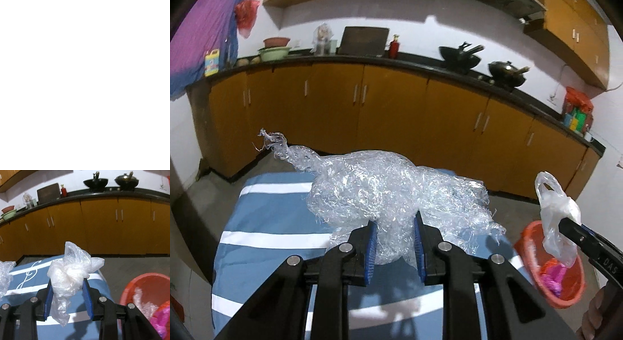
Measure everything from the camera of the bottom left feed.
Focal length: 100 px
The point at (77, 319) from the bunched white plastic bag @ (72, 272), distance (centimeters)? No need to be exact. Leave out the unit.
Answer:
17
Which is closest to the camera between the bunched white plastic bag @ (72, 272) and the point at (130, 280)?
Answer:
bunched white plastic bag @ (72, 272)
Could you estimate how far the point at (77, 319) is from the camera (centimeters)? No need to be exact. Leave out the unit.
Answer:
21
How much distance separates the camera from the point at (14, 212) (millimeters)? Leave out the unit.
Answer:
1382
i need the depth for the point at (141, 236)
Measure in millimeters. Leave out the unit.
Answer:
945
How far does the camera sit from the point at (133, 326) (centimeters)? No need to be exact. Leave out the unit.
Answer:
5
